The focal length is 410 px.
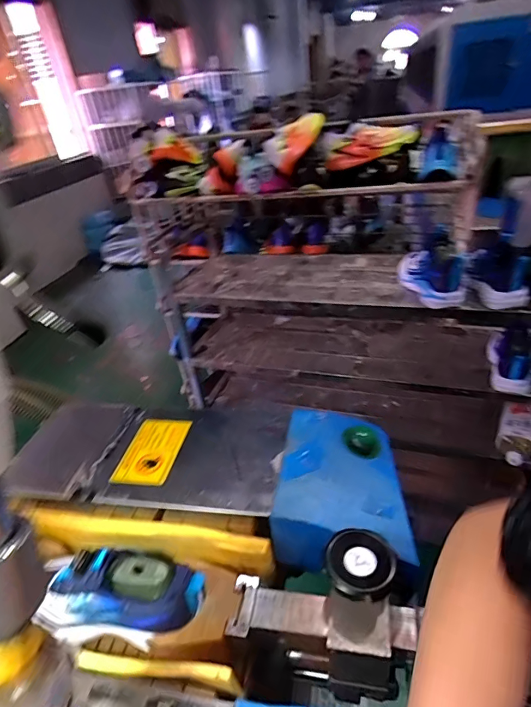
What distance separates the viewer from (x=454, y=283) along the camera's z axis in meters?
0.858

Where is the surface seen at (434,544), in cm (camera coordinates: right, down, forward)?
(53.1, 60.1, 129.8)

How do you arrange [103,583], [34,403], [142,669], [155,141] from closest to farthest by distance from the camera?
[142,669], [103,583], [34,403], [155,141]

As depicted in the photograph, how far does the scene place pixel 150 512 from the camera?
0.540 metres

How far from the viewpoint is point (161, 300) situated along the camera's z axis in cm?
153.6

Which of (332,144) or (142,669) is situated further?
(332,144)

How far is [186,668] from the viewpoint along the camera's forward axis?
1.286 feet

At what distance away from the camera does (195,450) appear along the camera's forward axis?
61.6 cm

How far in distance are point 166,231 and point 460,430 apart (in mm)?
1138

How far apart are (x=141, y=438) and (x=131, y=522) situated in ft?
0.452

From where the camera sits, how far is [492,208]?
1.582 meters

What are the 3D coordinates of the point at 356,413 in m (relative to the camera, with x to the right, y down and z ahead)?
(0.267, 0.176, 1.220)

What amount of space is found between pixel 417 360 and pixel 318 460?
59.1 centimetres

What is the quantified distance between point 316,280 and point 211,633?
82.5 cm

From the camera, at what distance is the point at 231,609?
45.6 cm

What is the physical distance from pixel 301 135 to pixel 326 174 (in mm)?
138

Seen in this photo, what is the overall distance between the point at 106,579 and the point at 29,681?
0.634 feet

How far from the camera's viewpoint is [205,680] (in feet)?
1.263

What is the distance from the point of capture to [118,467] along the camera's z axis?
0.609 meters

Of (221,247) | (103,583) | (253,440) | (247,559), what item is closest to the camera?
(103,583)

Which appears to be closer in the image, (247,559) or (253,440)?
(247,559)

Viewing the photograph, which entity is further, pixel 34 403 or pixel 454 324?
pixel 454 324

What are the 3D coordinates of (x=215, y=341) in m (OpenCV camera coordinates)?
(-0.164, -0.040, 1.358)
